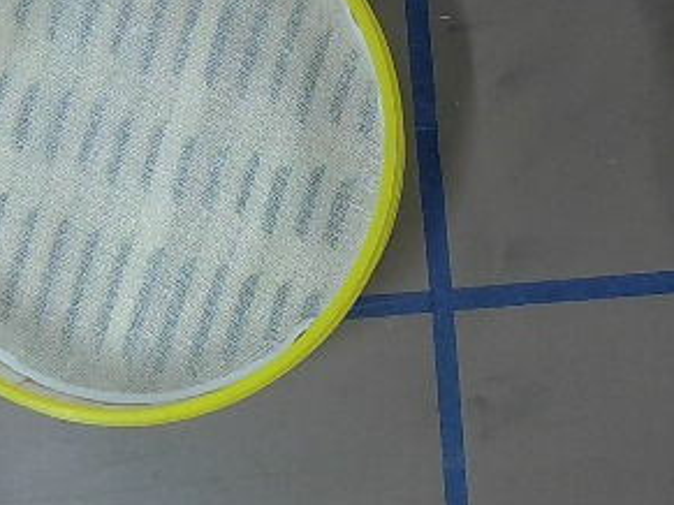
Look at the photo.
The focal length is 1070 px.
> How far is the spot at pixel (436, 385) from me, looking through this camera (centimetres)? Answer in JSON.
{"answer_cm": 47.7}
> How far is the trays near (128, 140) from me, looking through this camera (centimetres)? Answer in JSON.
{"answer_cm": 45.1}
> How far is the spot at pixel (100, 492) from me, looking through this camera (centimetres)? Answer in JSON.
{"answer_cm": 49.2}
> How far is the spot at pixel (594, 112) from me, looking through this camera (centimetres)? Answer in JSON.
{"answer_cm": 46.5}
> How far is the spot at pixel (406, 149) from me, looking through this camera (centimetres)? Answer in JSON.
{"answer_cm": 47.0}
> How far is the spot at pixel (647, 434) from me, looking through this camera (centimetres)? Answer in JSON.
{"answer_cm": 47.0}
